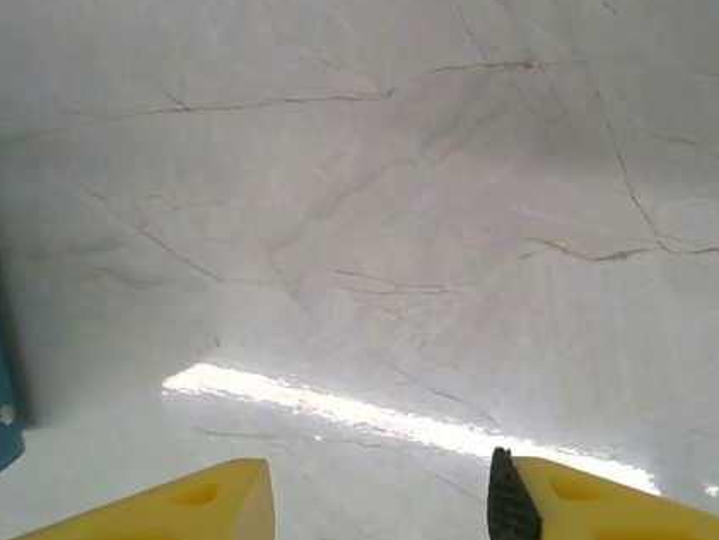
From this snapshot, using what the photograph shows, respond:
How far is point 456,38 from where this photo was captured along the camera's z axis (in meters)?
0.170

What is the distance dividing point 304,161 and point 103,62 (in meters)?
0.069

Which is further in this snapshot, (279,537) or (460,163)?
(279,537)

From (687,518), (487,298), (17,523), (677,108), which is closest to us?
(687,518)

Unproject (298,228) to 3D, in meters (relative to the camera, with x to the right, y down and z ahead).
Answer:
(-0.017, -0.012, 0.192)

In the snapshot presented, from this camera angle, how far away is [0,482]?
24.0cm

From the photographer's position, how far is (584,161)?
0.551 ft

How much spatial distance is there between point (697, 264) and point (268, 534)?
0.127 metres

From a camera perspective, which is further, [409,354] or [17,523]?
[17,523]

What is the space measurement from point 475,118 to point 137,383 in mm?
133

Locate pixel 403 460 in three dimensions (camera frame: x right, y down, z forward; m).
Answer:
(0.013, 0.055, 0.198)

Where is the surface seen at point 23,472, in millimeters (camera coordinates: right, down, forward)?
(-116, 70, 236)

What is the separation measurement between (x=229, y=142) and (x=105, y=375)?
0.088 metres

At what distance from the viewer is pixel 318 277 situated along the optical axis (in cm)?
19.3

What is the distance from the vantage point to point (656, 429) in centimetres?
17.7

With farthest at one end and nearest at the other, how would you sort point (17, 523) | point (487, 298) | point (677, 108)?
point (17, 523)
point (487, 298)
point (677, 108)

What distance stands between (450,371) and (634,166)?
0.241ft

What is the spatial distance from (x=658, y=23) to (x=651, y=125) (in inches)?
0.96

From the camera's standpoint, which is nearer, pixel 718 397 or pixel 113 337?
pixel 718 397

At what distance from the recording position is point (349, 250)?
0.189 metres

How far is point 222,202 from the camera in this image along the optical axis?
19.6 cm

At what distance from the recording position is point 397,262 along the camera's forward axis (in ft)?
0.611

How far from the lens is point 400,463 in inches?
7.82
